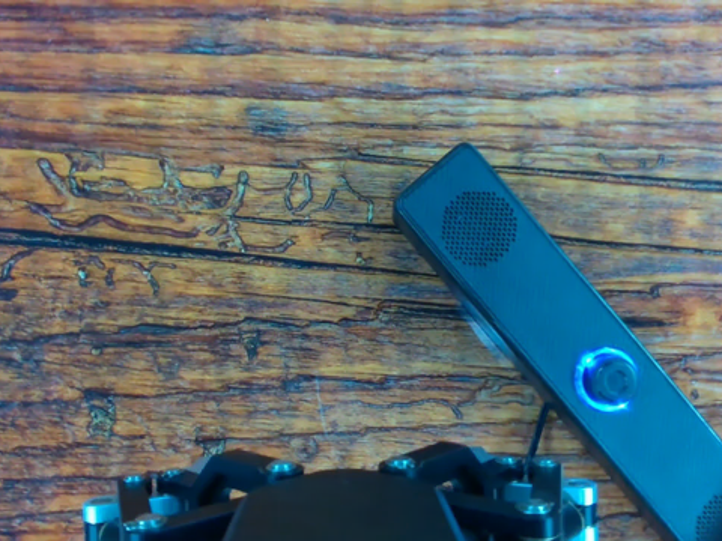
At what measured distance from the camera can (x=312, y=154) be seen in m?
0.443

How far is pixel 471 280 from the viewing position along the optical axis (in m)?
0.389

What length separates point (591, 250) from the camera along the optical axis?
451 millimetres

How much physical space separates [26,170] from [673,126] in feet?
1.380

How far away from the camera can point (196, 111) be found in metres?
0.440

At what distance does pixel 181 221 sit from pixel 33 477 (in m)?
0.192

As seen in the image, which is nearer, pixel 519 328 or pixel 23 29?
pixel 519 328

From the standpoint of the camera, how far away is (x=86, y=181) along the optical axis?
0.438 metres

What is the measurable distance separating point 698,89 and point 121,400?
1.405 ft

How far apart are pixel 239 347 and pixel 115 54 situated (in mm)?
205

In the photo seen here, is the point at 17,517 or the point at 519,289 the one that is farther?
the point at 17,517

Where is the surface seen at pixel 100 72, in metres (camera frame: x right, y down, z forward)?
(-0.168, -0.127, 0.437)

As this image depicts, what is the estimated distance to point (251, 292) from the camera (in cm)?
44.2

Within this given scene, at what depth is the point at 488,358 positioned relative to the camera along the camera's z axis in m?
0.448

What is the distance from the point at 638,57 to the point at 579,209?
105 mm

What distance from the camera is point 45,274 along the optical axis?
1.434 ft

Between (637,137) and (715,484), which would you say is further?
(637,137)

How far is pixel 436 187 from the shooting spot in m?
0.388

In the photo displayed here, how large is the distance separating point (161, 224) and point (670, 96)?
0.342 meters

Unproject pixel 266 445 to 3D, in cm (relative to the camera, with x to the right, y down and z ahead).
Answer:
(-6.2, 11.5, 44.4)

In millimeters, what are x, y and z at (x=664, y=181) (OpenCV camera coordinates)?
(198, -58, 452)
